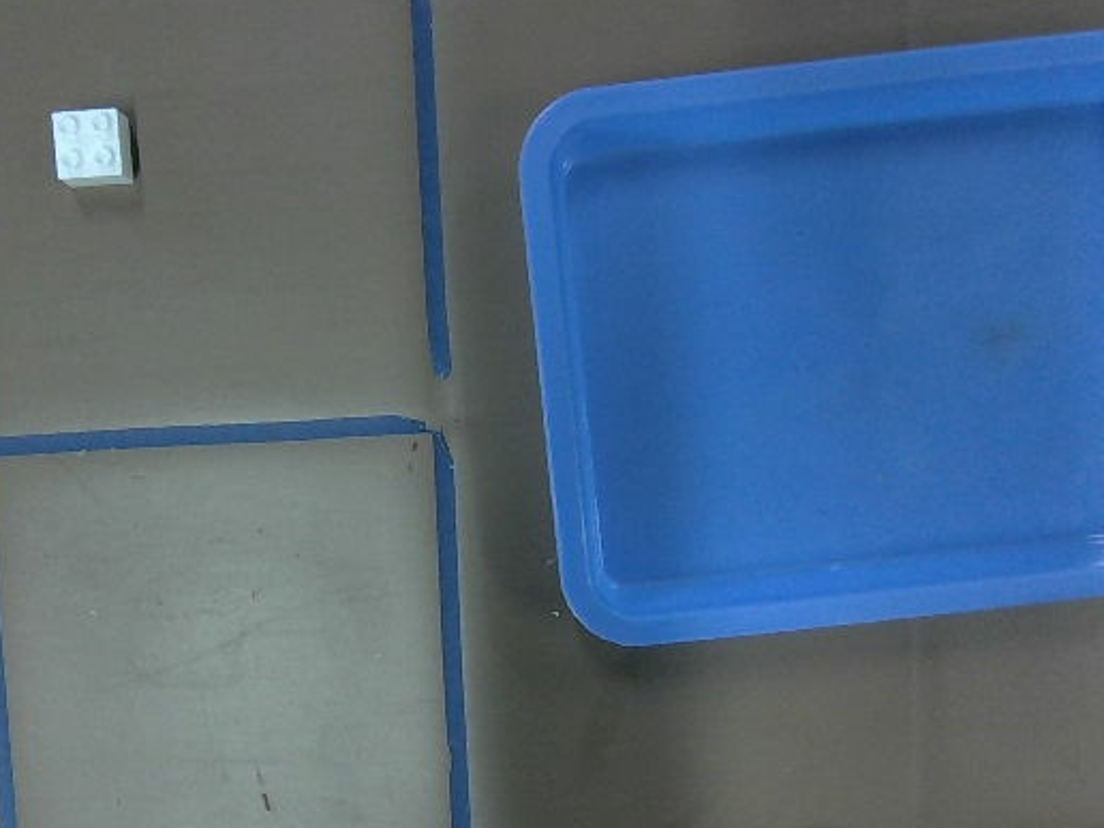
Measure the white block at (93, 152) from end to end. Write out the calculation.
Actual span ≈ 3.6 cm
Opposite edges: (89, 109), (96, 185)
Apparent span = √((96 - 89)² + (185 - 109)²) = 76 px
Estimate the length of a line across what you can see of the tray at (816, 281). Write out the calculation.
Actual span ≈ 26.5 cm
Opposite edges: (806, 64), (865, 620)
Apparent span = √((865 - 806)² + (620 - 64)²) = 559 px
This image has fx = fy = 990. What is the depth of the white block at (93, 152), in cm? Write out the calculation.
Depth = focal length × actual span / apparent span = 990 × 3.6 / 76 = 46.9 cm
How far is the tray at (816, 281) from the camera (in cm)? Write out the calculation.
Depth = focal length × actual span / apparent span = 990 × 26.5 / 559 = 46.9 cm
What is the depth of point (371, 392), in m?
0.504
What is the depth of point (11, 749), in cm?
52.3
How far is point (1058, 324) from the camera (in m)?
0.494
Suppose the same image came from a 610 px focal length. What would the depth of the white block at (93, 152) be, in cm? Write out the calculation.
Depth = focal length × actual span / apparent span = 610 × 3.6 / 76 = 28.9 cm
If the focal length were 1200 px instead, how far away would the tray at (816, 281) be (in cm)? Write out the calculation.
Depth = focal length × actual span / apparent span = 1200 × 26.5 / 559 = 56.9 cm
